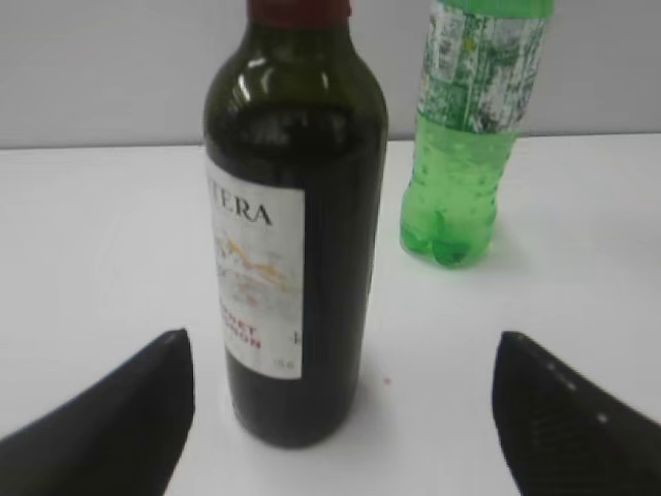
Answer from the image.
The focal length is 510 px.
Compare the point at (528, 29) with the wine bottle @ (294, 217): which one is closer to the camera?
wine bottle @ (294, 217)
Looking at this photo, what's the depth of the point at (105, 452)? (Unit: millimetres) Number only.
80
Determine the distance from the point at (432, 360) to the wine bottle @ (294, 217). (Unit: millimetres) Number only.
133
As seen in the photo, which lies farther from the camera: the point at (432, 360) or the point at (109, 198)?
point at (109, 198)
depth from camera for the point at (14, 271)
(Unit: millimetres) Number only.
275
